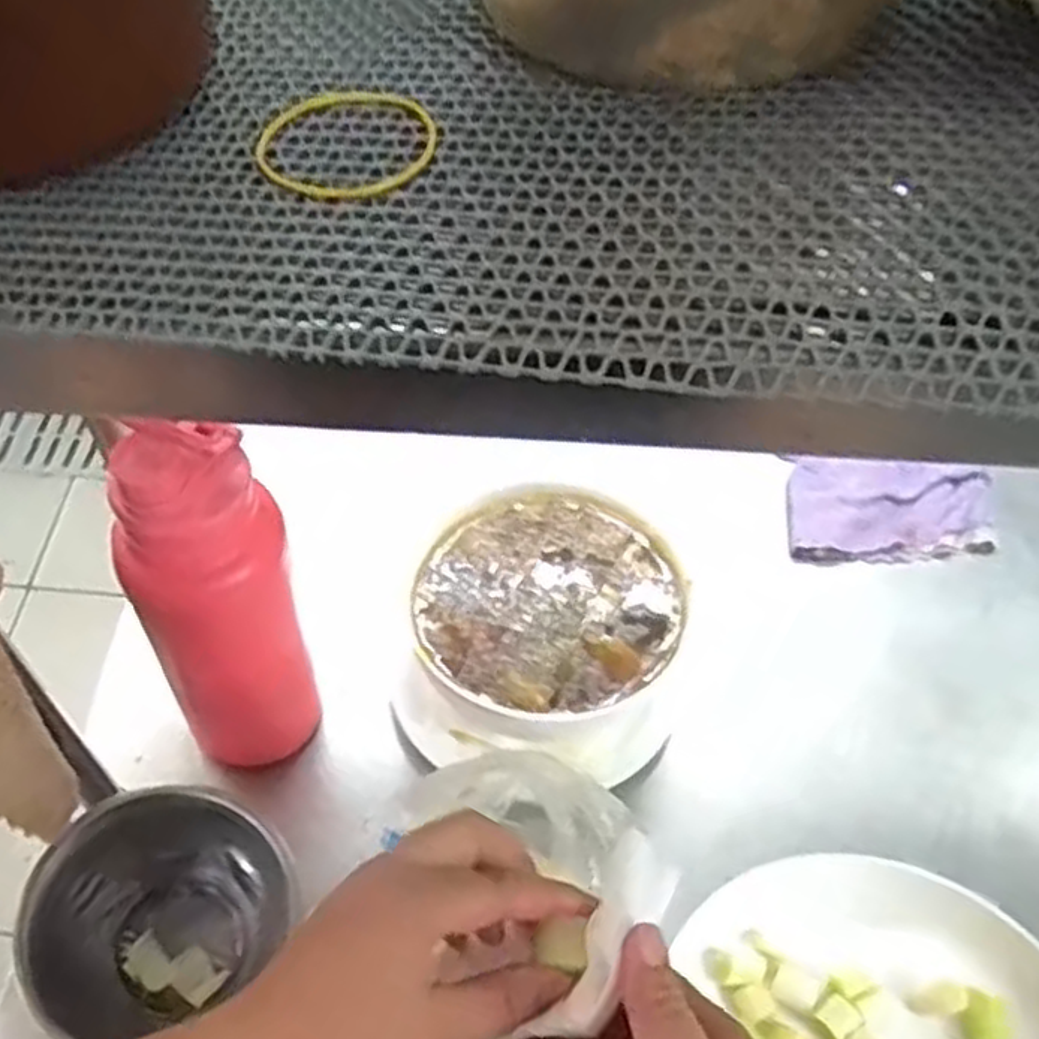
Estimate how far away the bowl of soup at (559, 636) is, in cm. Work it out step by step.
Edges: (606, 497), (606, 787)
Real span ≈ 18.5 cm
Span in the image = 787 - 497 = 290 px
Focal length ≈ 1010 px
Distance from the camera = focal length × real span / span in the image = 1010 × 18.5 / 290 = 64.4 cm
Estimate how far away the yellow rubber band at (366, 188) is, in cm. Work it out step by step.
Edges: (253, 145), (440, 144)
Real span ≈ 5.2 cm
Span in the image = √((440 - 253)² + (145 - 144)²) = 187 px
Distance from the camera = focal length × real span / span in the image = 1010 × 5.2 / 187 = 28.1 cm
